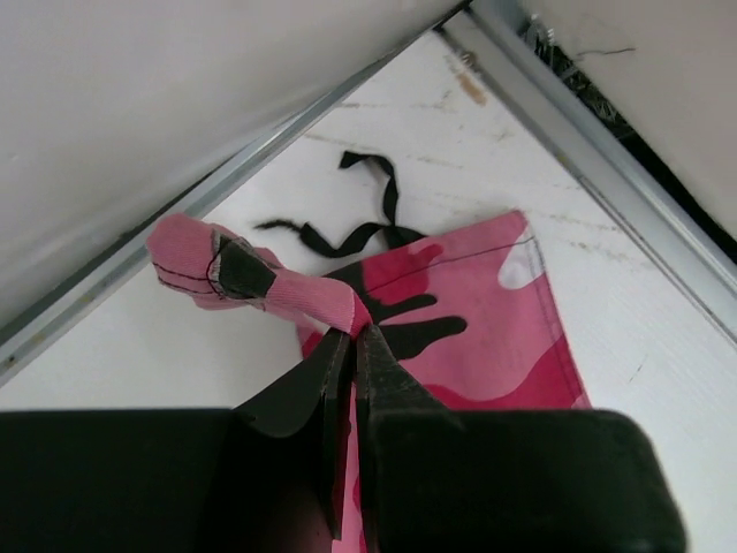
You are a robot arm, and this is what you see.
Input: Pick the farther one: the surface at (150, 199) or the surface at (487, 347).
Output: Comparing the surface at (487, 347) and the surface at (150, 199), the more distant object is the surface at (150, 199).
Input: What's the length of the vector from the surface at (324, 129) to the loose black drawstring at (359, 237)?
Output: The distance from the surface at (324, 129) to the loose black drawstring at (359, 237) is 3.4 inches.
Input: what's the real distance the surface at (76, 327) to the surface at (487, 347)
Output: Going straight from the surface at (76, 327) to the surface at (487, 347) covers 11.6 inches.
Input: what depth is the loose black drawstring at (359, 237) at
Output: Relative to the camera, the loose black drawstring at (359, 237) sits at a depth of 12.8 inches.
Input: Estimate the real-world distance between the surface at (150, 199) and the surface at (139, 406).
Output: A string stretched from the surface at (150, 199) to the surface at (139, 406) would measure 6.5 inches.
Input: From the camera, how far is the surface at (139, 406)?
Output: Relative to the camera, the surface at (139, 406) sits at a depth of 12.4 inches.
